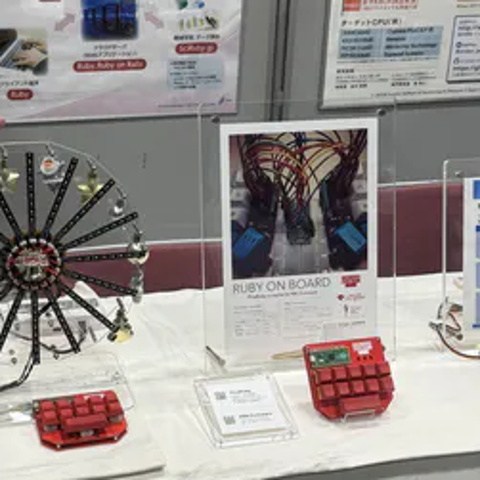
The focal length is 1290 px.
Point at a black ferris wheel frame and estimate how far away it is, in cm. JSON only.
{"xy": [37, 261], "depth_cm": 162.7}
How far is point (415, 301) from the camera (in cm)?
191.7
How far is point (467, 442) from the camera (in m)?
1.555
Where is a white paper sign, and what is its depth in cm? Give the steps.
Position in the image: (299, 234)
Edges: (289, 350), (306, 123)
Apparent size = √((306 - 289)² + (350 - 123)²) = 228 px
Real size ≈ 29.7 cm
Depth = focal length × real size / apparent size = 1290 × 29.7 / 228 = 168.0 cm
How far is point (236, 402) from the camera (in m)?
1.611
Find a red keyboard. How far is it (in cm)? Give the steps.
Position in the image: (79, 419)
Edges: (37, 423), (123, 415)
Apparent size = √((123 - 37)² + (423 - 415)²) = 86 px
Real size ≈ 10.4 cm
Depth = focal length × real size / apparent size = 1290 × 10.4 / 86 = 156.0 cm
